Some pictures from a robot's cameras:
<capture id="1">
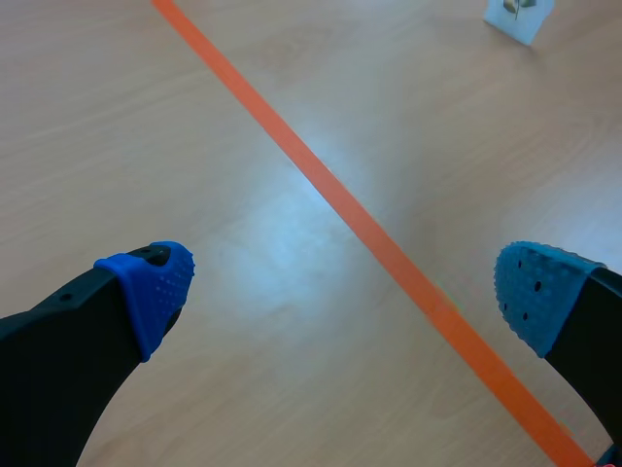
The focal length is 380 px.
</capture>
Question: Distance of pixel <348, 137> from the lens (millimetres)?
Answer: approximately 316 mm

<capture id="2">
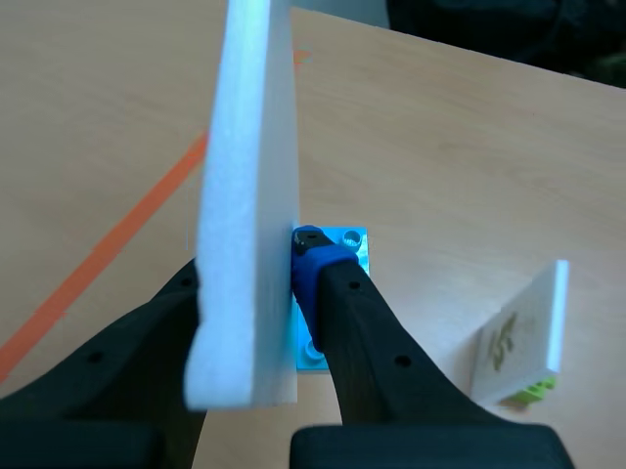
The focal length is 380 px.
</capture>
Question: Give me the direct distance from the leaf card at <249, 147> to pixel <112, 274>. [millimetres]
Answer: approximately 281 mm

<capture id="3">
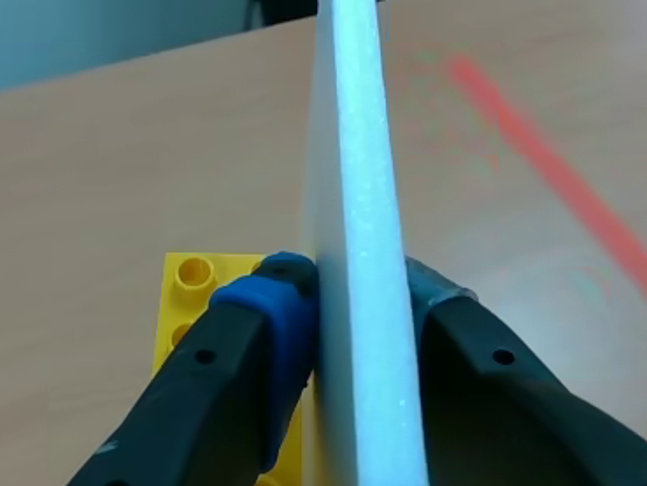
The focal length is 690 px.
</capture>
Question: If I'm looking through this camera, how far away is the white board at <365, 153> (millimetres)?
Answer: approximately 99 mm

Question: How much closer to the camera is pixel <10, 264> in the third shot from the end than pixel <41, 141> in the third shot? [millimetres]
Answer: 166 mm

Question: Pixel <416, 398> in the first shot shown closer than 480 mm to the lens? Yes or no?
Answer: yes

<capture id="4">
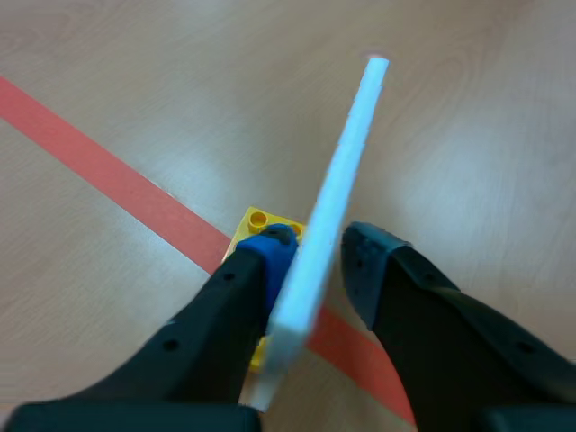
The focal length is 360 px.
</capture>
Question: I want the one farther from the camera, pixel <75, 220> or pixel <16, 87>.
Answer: pixel <16, 87>

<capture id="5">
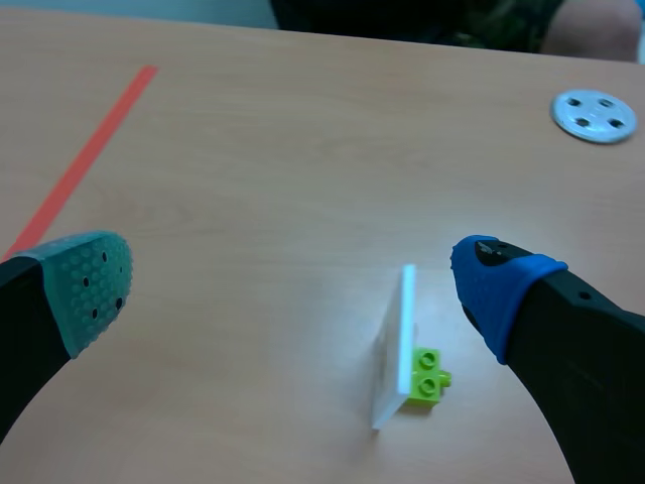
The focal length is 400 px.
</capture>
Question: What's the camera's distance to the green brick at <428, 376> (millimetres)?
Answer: approximately 248 mm

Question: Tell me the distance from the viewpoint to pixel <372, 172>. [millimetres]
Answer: approximately 362 mm

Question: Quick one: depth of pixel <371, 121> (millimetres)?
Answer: approximately 399 mm

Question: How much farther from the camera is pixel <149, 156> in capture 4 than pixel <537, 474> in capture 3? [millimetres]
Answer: 104 mm

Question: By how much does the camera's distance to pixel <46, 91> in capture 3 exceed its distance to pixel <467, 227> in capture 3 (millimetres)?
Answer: approximately 87 mm

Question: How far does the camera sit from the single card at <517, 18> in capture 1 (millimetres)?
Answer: approximately 370 mm

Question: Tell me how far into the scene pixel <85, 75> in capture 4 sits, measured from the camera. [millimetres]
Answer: approximately 202 mm

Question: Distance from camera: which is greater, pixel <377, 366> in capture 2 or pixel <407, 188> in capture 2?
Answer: pixel <407, 188> in capture 2

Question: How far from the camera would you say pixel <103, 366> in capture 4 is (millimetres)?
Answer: approximately 135 mm

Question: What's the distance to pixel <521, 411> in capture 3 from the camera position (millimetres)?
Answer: approximately 82 mm

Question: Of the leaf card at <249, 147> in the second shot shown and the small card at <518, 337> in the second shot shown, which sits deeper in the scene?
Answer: the small card

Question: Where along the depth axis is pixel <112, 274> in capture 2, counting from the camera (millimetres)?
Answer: approximately 311 mm

